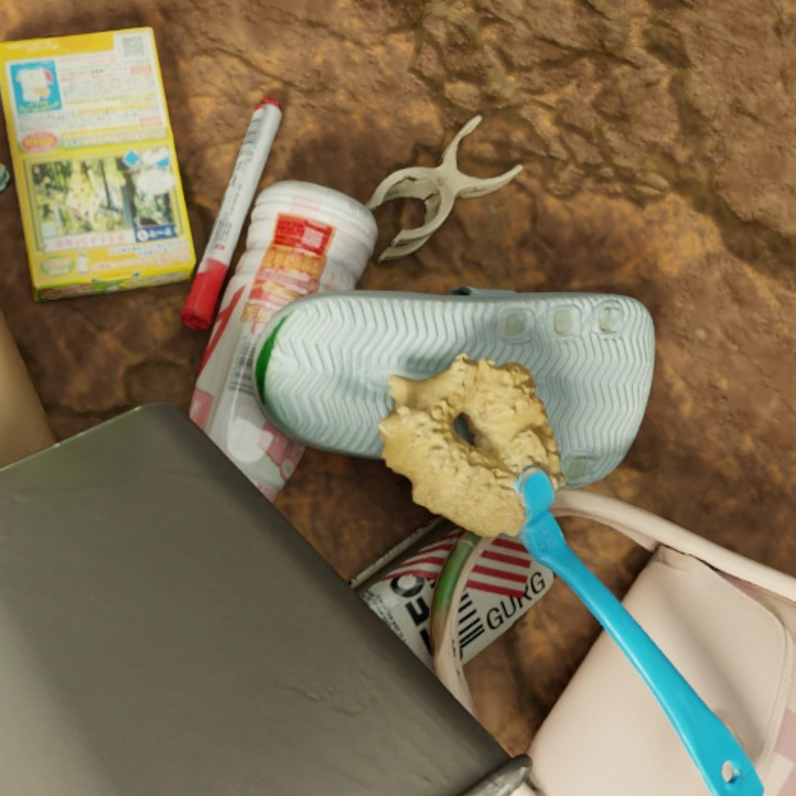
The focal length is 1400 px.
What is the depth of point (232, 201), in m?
0.742
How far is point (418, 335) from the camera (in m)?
0.685
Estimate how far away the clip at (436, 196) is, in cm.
77.5
